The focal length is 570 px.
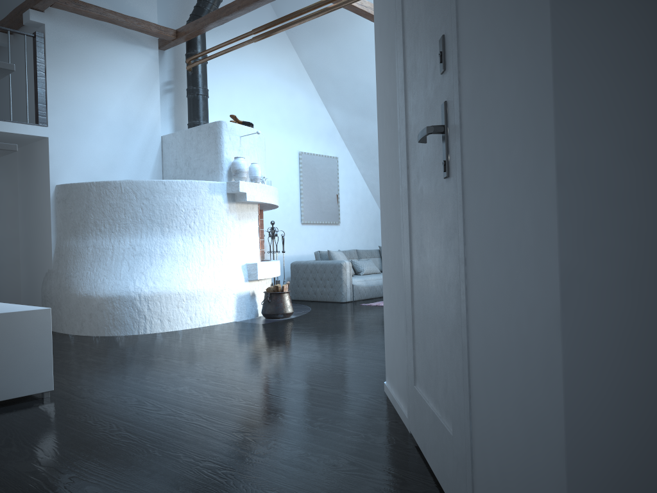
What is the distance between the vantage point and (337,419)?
264 cm

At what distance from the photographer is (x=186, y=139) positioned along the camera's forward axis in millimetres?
6946

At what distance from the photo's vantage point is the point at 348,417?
267 centimetres

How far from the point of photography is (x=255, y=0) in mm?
6188

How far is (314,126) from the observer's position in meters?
9.73

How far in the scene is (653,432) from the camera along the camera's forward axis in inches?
33.1

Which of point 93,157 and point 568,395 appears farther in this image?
point 93,157

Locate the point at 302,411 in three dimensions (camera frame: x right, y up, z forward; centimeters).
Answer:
(-13, -81, 278)

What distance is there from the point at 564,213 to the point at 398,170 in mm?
1654

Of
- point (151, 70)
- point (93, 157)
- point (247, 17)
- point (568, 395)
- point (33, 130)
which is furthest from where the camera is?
point (247, 17)

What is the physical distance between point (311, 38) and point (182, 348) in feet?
20.1

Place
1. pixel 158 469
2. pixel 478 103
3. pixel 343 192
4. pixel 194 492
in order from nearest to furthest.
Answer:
pixel 478 103
pixel 194 492
pixel 158 469
pixel 343 192

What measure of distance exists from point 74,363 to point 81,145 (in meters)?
3.20

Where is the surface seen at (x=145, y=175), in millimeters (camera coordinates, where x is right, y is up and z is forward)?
(-2283, 887, 7117)

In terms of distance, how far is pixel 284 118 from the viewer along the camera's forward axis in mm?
9212

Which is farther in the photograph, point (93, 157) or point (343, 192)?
point (343, 192)

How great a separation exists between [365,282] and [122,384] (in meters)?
5.48

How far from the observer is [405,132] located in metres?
2.28

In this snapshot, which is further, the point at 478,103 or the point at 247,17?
the point at 247,17

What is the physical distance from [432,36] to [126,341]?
4.38 metres

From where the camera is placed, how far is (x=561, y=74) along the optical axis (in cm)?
92

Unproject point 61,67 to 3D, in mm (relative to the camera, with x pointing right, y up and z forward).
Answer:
(-2991, 2007, 6368)

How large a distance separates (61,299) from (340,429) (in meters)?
4.47
